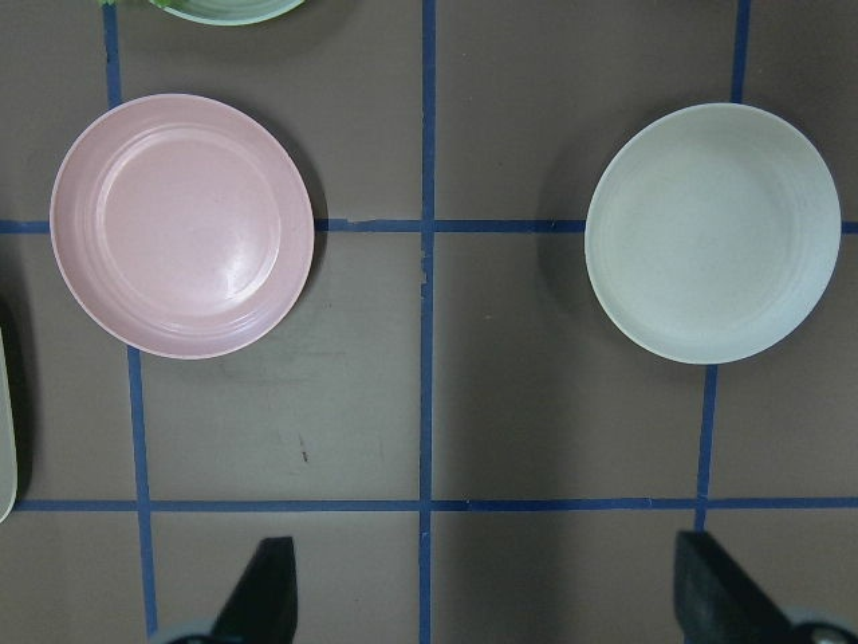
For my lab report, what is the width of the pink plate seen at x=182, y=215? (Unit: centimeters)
Roughly 20.0 centimeters
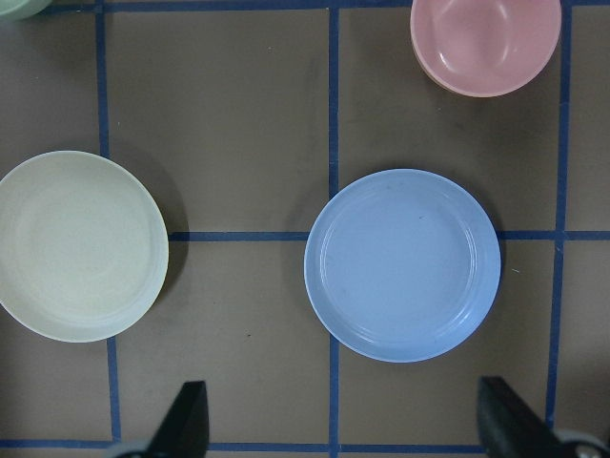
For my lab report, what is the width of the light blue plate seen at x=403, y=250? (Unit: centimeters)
Roughly 20.3 centimeters
